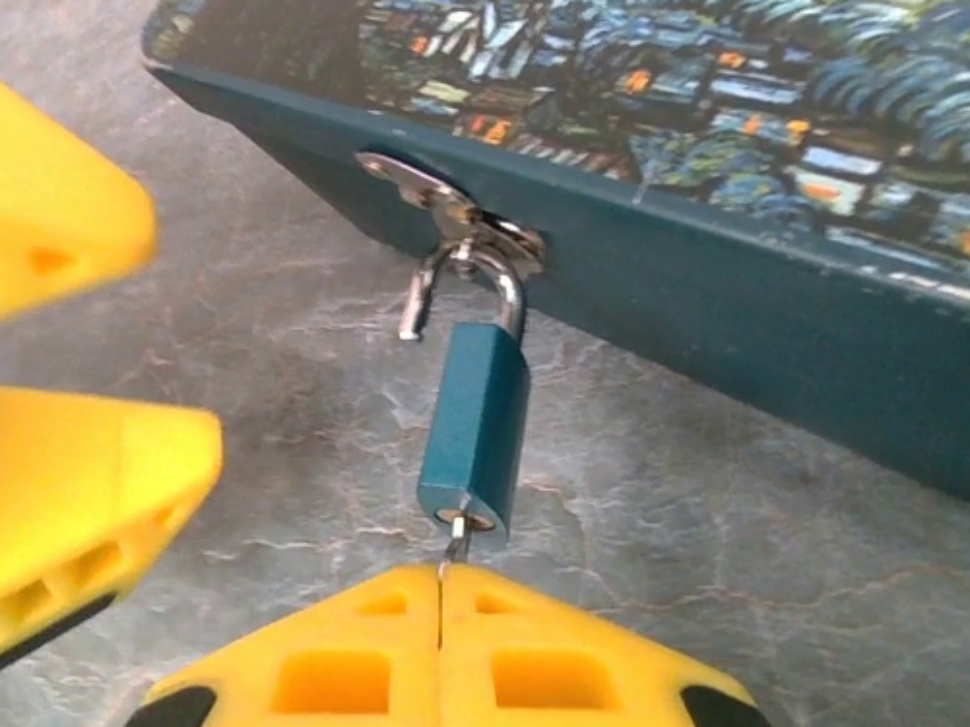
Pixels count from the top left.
The painted tin box at [747, 72] — how much sideways and how much up or down to line up?
(A) right 3.0 cm, up 6.1 cm (B) right 3.0 cm, down 6.1 cm (C) left 3.0 cm, down 6.1 cm (D) left 3.0 cm, up 6.1 cm
A
how far from the key at [454, 528] are the gripper tips right now
(A) 1.3 cm (B) 10.0 cm (C) 2.5 cm (D) 5.0 cm
A
Find the depth of the painted tin box at [747, 72].
(A) 7.6 cm (B) 12.3 cm
A
Estimate the sideways and vertical offset of the tiny teal-blue padlock at [472, 431] from the gripper's line of sight.
right 0.3 cm, up 1.3 cm
Please report the up or down distance, in the wrist camera image, between the gripper's pointing line and the latch at [447, 218].
(A) up 3.5 cm (B) down 3.5 cm
A
Along the line the hand is pointing, how far ahead of the fingertips does the latch at [447, 218] lie?
(A) 8.5 cm (B) 16.0 cm (C) 4.5 cm
C
How much farther forward along the tool axis is the tiny teal-blue padlock at [472, 431] than the fingertips?
(A) 3.3 cm (B) 11.6 cm (C) 6.2 cm (D) 1.8 cm
D
